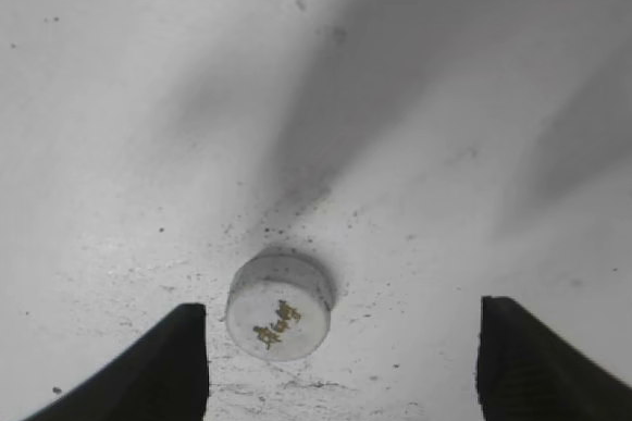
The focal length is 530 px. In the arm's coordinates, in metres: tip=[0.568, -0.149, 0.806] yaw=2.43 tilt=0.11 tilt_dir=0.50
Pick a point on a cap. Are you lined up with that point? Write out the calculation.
Cap: pixel (280, 307)
Where the gripper would land: (348, 264)
Gap right in the image ≈ -0.017 m
Gap up in the image ≈ -0.006 m
Image right, in the arm's axes = (cos(yaw), sin(yaw)) = (cos(2.43), sin(2.43)) = (-0.757, 0.653)
Image up, in the arm's axes = (-sin(yaw), cos(yaw)) = (-0.653, -0.757)
Move = gap right × image right + gap up × image up = -0.017 × (-0.757, 0.653) + (-0.006) × (-0.653, -0.757) = (0.017, -0.007) m
Target = tip + move = (0.568, -0.149) + (0.017, -0.007) = (0.585, -0.156) m
Distance to move = √(0.017² + (-0.007)²) = 0.018 m
Lined up (within 0.02 m)? 0.018 < 0.02, so yes
